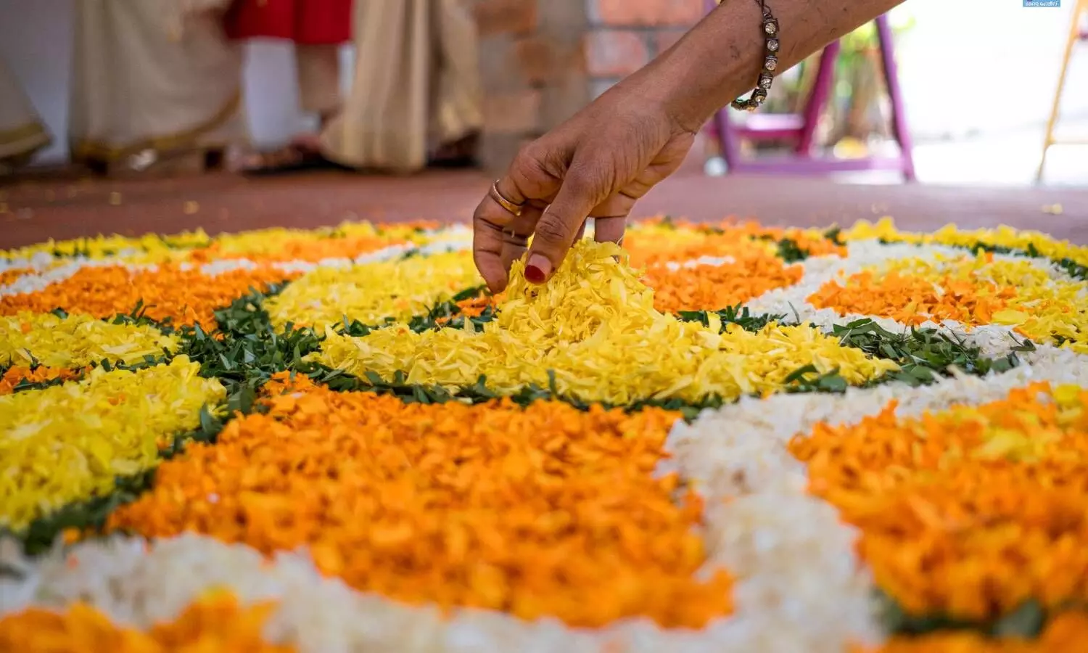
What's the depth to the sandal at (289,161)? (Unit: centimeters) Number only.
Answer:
245.6
